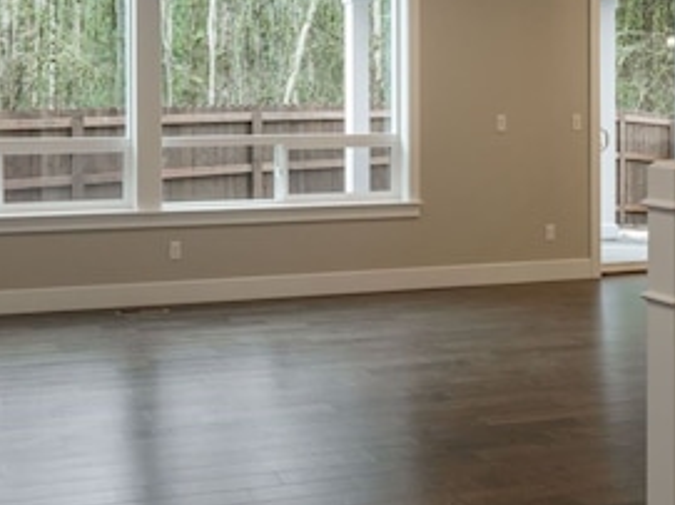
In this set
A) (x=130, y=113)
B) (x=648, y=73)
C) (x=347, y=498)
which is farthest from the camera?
(x=648, y=73)

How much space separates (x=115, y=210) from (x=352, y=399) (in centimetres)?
331

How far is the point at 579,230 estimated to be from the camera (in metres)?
9.52

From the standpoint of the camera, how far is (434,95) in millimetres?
9039

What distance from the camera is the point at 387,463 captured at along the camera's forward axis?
14.2 feet

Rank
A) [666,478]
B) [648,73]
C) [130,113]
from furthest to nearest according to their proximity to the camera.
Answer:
1. [648,73]
2. [130,113]
3. [666,478]

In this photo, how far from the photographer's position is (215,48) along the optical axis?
8506 millimetres

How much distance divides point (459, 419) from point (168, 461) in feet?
4.11

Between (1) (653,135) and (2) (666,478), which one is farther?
(1) (653,135)

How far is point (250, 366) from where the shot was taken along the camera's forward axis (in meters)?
6.07

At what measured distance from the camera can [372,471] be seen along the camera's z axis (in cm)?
423

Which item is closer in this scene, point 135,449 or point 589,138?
point 135,449

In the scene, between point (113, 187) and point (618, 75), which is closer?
point (113, 187)

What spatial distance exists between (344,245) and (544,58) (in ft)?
6.58

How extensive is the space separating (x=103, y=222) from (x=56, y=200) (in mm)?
347

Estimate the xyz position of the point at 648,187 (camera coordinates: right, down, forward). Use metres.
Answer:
(0.55, -0.11, 2.34)

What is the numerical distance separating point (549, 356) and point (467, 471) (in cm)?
219

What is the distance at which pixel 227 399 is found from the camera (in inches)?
210

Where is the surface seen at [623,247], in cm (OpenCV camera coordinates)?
(234, -3, 1076)

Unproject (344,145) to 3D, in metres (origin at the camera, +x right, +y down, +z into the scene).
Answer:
(0.05, -0.73, 8.90)

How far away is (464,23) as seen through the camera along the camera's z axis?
9.08 m

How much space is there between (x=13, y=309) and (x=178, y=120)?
5.43ft

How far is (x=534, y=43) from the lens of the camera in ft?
30.5
